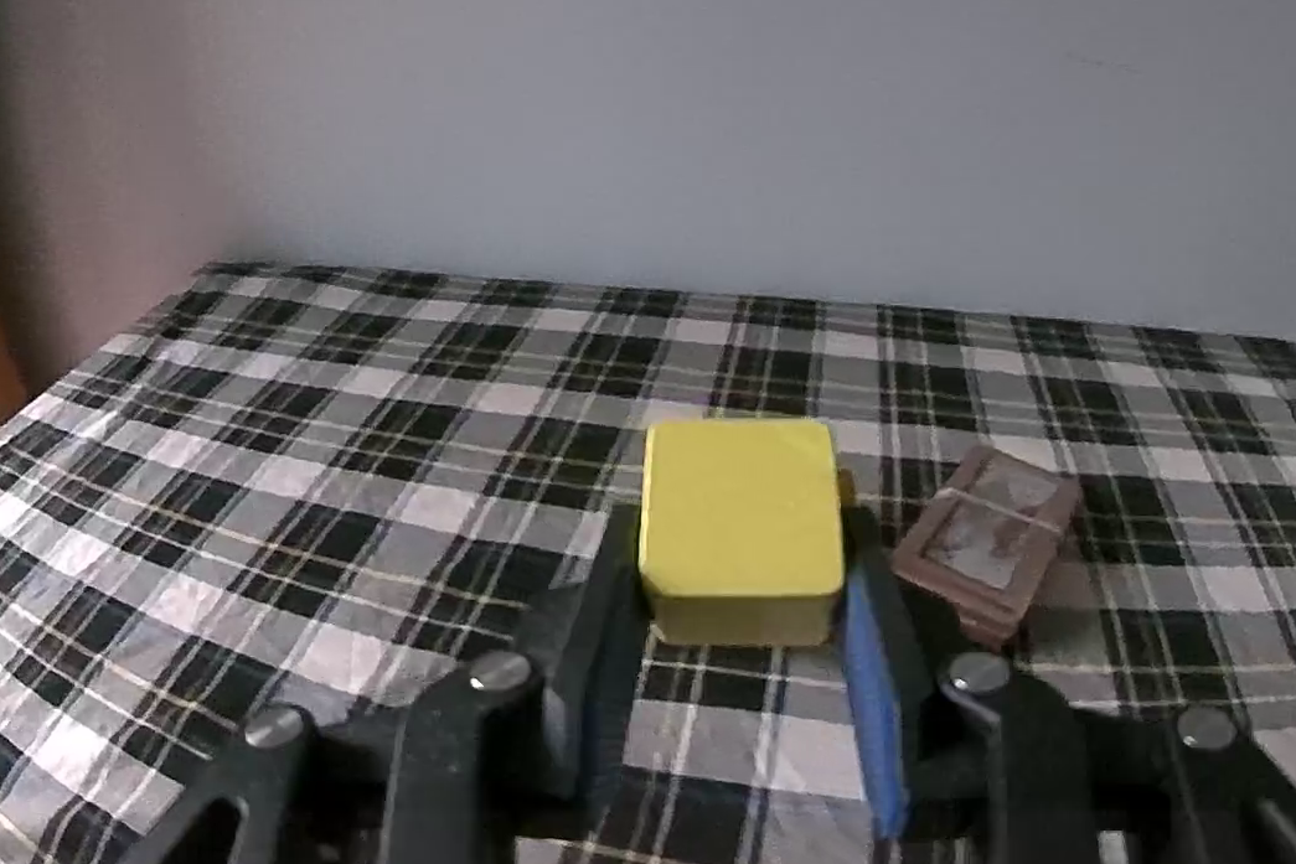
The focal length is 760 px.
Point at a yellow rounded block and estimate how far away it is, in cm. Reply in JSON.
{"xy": [741, 528], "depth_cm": 10.6}
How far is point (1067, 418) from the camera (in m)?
0.30
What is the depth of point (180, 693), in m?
0.16
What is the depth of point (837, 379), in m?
0.33
